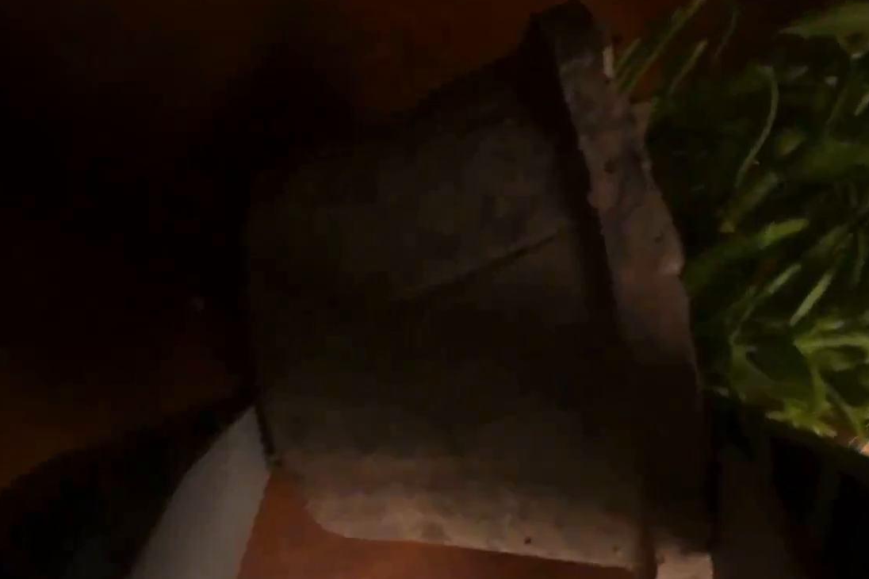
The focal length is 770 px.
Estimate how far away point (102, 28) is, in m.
0.15
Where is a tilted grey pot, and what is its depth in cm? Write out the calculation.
Pixel: (438, 343)
Edge pixels: (249, 354), (683, 288)
Size in the image = √((683 − 249)² + (354 − 288)²) = 439 px
True size ≈ 6.2 cm
Distance = focal length × true size ÷ size in the image = 770 × 6.2 ÷ 439 = 10.9 cm
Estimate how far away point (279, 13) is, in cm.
18.8
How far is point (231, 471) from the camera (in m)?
0.11
